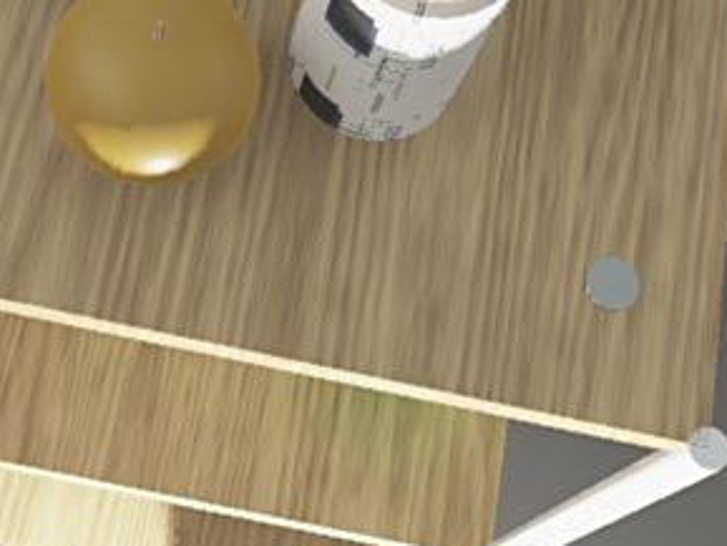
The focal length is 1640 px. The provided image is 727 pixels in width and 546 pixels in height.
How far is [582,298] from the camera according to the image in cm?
59.5

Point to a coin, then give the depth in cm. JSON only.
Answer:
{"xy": [612, 283], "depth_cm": 59.6}

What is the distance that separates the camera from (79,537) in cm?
116.1

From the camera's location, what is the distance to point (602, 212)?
606mm

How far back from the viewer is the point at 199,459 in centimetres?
87.3

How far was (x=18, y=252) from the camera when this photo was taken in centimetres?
56.3

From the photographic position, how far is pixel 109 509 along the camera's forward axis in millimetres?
1171
